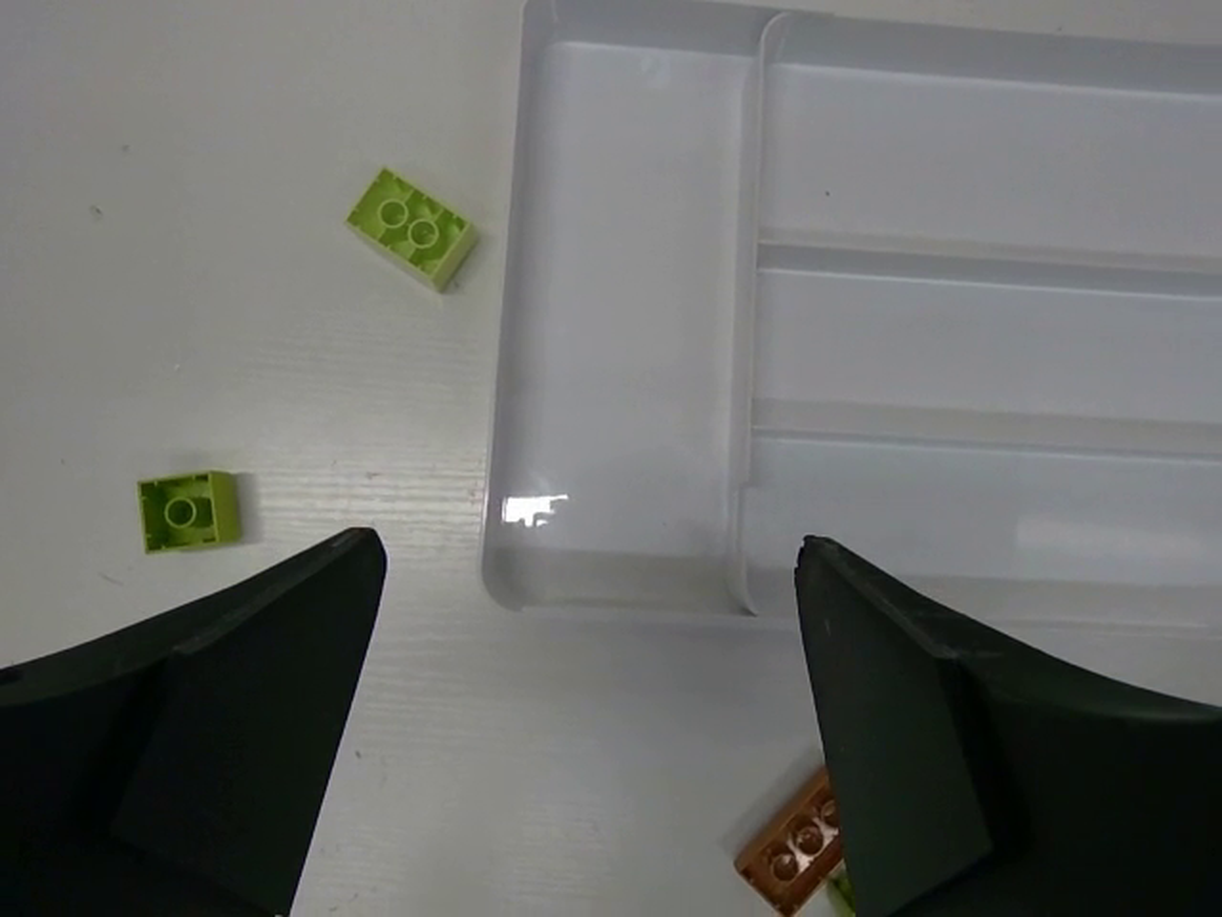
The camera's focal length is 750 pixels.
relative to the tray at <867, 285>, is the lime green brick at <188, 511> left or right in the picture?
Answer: left
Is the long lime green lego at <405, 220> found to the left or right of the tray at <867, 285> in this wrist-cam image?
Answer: left
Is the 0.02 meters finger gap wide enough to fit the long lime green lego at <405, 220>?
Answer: No.
